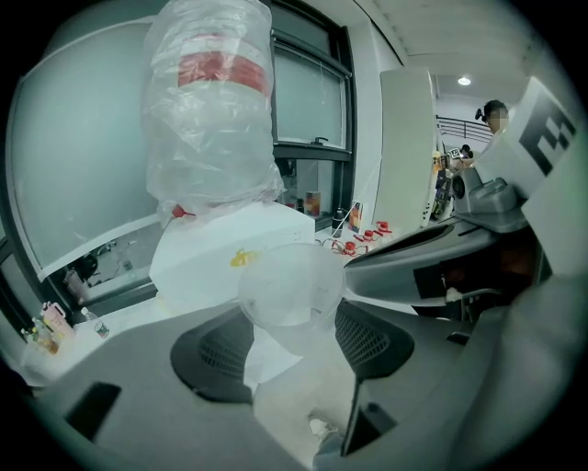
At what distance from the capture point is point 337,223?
1088 millimetres

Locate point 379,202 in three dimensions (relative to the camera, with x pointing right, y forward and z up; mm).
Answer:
(780, 1144, 292)

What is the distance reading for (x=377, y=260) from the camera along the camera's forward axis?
79 mm

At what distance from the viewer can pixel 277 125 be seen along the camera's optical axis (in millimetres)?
724

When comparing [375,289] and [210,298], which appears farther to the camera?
[210,298]

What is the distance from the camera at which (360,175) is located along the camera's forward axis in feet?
3.938

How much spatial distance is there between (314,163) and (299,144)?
721 mm

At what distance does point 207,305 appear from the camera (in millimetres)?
198

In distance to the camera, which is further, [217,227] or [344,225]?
[344,225]

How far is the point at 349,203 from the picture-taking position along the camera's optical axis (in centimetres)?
137.6

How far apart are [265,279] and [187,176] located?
189mm

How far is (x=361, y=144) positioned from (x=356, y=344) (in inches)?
58.07

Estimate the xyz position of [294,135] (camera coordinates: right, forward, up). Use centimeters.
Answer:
(-0.4, 82.1, 66.8)

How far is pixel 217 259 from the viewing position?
18.5 cm

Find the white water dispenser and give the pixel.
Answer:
(230,252)

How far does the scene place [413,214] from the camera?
94.0 cm

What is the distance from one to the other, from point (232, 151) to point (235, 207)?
99mm

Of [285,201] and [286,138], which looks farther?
[285,201]

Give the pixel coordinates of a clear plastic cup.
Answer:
(291, 292)
